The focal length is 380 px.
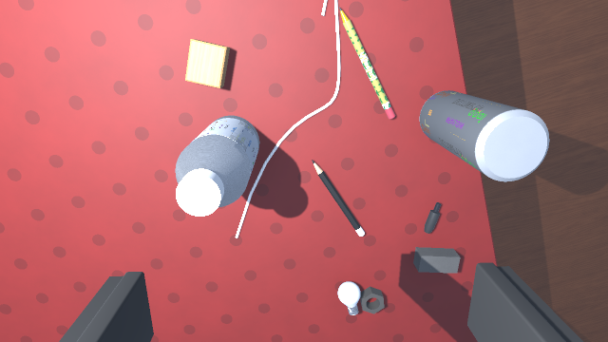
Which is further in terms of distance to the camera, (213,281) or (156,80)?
(213,281)

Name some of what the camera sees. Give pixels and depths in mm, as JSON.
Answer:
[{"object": "block", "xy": [207, 63], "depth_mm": 351}, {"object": "bottle", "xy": [217, 165], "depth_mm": 272}, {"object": "can", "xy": [486, 134], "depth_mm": 266}, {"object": "plug", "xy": [432, 218], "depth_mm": 421}, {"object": "pen", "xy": [367, 65], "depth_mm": 370}, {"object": "pencil", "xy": [339, 200], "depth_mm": 414}]

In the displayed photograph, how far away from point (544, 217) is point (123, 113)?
137.8 centimetres

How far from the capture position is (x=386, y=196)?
422 mm

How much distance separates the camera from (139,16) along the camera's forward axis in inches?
14.11

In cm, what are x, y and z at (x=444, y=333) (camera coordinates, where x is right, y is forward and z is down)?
(17.7, 48.2, 20.6)

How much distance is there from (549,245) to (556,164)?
0.30 meters

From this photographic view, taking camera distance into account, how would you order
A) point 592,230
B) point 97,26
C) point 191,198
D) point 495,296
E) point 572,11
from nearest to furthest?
point 495,296, point 191,198, point 97,26, point 572,11, point 592,230

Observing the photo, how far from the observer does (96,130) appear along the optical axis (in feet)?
1.28

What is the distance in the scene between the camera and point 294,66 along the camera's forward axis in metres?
0.38

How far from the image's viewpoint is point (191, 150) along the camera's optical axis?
0.28m

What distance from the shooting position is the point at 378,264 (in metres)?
0.45

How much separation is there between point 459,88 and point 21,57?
1.415ft

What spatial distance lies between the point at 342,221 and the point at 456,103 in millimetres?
177

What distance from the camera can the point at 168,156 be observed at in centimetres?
40.1

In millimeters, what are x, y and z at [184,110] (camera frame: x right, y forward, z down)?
(-121, 387, -61)

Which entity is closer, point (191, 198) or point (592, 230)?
point (191, 198)

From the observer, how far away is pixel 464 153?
0.29 metres
